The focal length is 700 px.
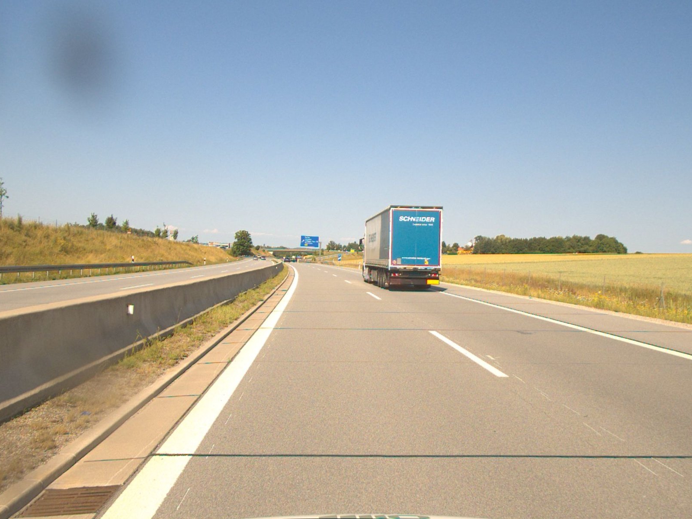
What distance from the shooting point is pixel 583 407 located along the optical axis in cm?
737

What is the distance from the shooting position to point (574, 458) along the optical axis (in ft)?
17.9

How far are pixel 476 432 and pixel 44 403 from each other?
4188mm

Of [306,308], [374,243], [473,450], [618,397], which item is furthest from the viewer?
[374,243]

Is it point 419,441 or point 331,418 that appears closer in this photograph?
point 419,441

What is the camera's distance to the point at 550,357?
441 inches

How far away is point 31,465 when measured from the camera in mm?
5049

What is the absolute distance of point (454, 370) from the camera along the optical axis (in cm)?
976

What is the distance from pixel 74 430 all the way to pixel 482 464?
3.47 meters

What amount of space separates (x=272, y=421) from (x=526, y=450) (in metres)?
2.36

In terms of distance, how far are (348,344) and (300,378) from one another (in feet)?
12.3

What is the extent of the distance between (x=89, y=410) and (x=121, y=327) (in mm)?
3704

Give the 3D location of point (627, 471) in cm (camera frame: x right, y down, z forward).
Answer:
(206, 148, 514)

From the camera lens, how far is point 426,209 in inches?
1284

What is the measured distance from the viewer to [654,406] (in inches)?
297

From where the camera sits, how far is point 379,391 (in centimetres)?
817

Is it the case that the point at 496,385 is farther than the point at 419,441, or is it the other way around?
the point at 496,385

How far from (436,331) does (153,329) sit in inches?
246

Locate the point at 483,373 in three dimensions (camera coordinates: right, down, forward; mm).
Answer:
(1887, 1492, 9625)

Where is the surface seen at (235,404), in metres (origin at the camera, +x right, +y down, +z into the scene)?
(-1.17, 1.47, 7.43)

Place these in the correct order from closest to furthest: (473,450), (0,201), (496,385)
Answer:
1. (473,450)
2. (496,385)
3. (0,201)

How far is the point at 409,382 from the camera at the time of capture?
8681 mm

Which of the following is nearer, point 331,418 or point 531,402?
point 331,418
